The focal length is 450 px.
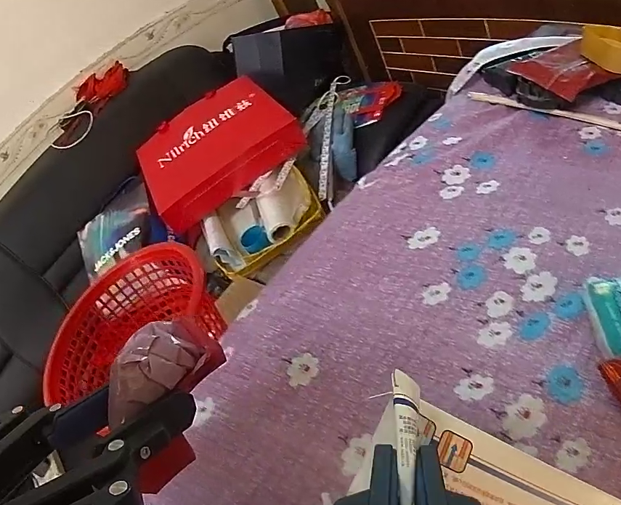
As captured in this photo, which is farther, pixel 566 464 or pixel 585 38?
pixel 585 38

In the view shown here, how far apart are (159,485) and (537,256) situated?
273 millimetres

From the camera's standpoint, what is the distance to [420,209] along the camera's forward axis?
0.37 m

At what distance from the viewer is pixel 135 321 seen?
1.602 feet

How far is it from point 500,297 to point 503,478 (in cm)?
17.5

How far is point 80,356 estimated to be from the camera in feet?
1.42

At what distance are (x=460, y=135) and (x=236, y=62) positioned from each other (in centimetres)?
94.9

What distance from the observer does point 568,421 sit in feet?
0.63

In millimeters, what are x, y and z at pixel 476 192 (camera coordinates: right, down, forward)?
(137, -54, 357)

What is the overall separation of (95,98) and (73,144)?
18.9cm

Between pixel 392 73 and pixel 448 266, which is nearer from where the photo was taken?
pixel 448 266

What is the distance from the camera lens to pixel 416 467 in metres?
0.10

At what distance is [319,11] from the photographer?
1190 mm

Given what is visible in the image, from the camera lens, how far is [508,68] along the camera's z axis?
0.41 meters

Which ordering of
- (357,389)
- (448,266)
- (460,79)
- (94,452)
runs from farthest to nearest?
(460,79), (448,266), (357,389), (94,452)

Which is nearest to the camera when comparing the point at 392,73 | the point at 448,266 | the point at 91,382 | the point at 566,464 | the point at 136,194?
the point at 566,464

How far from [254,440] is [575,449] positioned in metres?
0.20

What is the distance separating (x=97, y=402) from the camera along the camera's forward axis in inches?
7.49

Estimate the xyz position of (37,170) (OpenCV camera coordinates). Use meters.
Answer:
(-0.786, -0.270, 1.093)

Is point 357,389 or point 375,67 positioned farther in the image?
point 375,67

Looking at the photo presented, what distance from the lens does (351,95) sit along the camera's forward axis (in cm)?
115.0

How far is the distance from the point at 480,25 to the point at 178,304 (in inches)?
33.02

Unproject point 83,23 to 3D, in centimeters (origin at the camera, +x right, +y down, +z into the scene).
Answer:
(-76.4, -77.3, 118.5)
